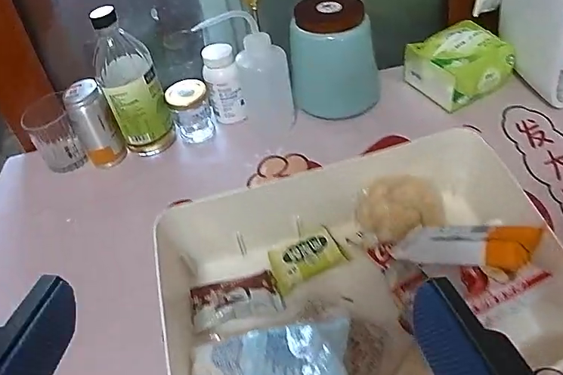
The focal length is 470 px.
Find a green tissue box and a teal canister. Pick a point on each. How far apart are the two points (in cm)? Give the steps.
Green tissue box: pixel (465, 62), depth ≈ 52.8 cm
Teal canister: pixel (335, 76), depth ≈ 54.4 cm
Gap in the image plane ≈ 17.1 cm
Depth gap = 54.4 - 52.8 = 1.6 cm
Straight-line distance = sqrt(gap in the image plane^2 + depth gap^2) = sqrt(17.1^2 + 1.6^2) = 17.2 cm
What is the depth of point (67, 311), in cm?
10.9
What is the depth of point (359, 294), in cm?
40.1
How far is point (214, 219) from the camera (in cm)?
42.5
